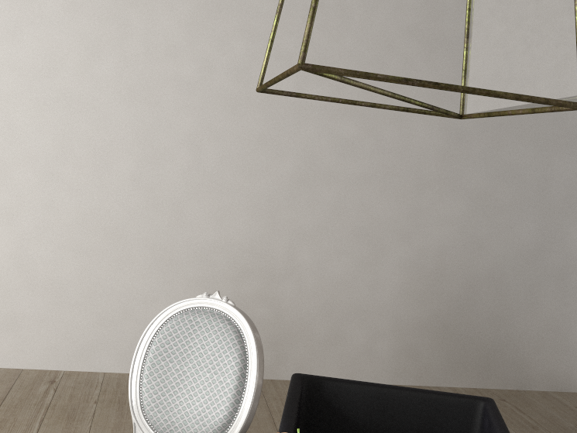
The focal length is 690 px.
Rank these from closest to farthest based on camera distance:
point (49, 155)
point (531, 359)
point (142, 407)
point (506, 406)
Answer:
point (142, 407), point (49, 155), point (506, 406), point (531, 359)

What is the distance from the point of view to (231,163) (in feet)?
11.4

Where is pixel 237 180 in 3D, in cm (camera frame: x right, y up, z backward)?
(-26, 18, -350)

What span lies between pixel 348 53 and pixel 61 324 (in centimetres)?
198

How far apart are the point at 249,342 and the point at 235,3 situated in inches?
88.1

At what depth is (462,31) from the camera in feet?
11.9

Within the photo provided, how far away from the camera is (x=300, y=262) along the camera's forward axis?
3.60 metres

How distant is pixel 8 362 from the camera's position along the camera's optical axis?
11.1ft

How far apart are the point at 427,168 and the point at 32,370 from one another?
2270mm

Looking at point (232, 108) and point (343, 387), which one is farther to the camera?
point (232, 108)

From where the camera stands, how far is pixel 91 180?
3.38 m

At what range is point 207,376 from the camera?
5.38 feet

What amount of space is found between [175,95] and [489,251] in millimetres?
1886

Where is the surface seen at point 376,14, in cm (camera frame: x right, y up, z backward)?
(45, 103, -353)

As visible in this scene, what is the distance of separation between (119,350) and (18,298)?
55 centimetres

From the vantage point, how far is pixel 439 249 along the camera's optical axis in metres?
3.73

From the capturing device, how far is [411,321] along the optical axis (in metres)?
3.75

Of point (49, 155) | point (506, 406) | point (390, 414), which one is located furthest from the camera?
point (506, 406)

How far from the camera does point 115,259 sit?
343cm

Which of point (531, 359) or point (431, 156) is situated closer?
point (431, 156)

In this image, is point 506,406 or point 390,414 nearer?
point 390,414

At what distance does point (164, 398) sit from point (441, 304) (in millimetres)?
2394

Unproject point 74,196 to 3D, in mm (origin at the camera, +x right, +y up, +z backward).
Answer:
(-1037, 97, -3370)
